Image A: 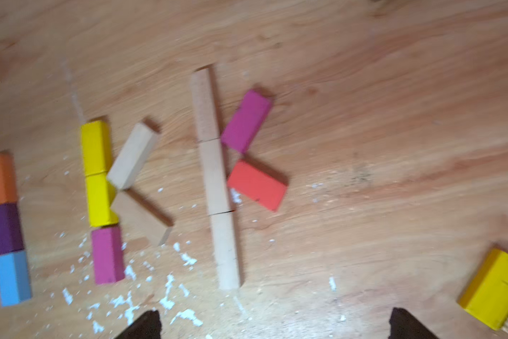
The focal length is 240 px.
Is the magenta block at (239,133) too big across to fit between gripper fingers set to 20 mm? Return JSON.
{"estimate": true}
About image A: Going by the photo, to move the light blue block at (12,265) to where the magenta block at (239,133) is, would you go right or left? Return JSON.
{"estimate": "right"}
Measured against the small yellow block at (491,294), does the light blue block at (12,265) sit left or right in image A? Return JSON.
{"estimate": "left"}
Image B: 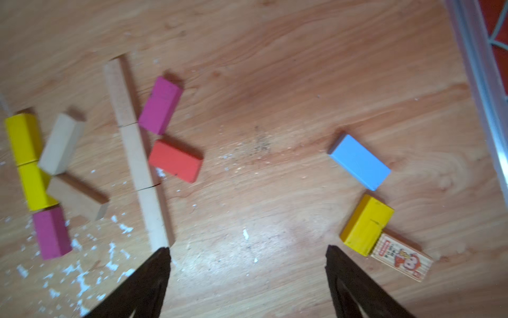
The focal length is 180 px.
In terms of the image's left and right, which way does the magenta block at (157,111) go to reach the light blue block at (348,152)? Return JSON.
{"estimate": "right"}
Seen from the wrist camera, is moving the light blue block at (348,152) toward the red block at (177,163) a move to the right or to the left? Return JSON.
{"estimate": "left"}
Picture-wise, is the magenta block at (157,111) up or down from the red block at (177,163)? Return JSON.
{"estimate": "up"}
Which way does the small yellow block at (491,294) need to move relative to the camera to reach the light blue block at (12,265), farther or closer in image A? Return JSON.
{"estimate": "farther"}
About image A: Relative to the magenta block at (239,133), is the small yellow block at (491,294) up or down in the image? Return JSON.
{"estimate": "down"}
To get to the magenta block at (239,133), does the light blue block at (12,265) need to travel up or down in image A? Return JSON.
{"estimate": "up"}
